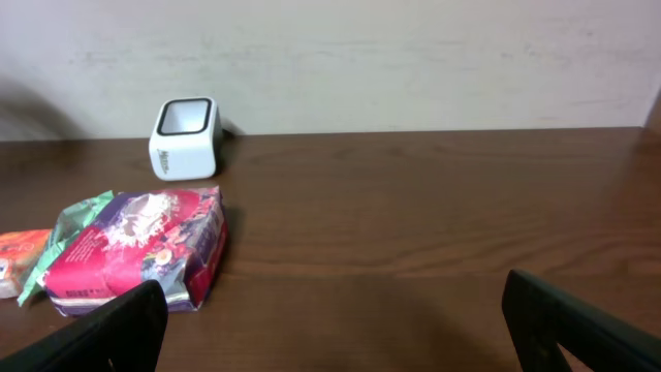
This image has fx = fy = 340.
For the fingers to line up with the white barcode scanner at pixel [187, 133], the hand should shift 7.8 in to the left.
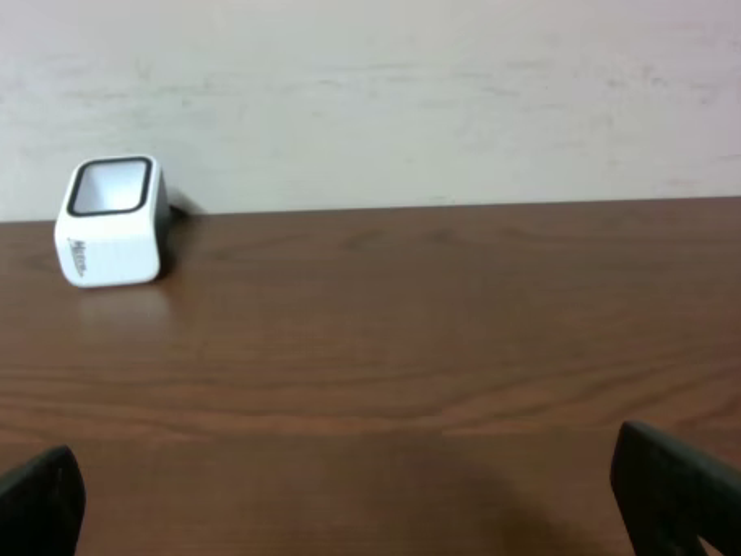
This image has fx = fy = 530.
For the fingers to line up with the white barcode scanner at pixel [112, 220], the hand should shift 7.7 in to the left.
